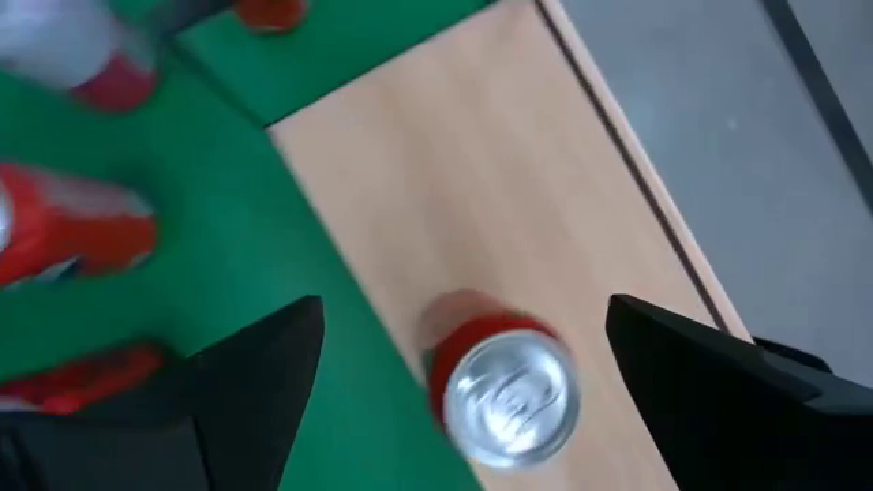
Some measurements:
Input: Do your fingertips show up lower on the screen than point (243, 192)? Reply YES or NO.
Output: YES
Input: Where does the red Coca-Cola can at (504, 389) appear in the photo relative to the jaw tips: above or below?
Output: below
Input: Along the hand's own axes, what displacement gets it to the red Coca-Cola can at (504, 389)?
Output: right by 0.016 m / down by 0.057 m / forward by 0.044 m
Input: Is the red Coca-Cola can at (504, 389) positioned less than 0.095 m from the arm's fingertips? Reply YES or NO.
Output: YES
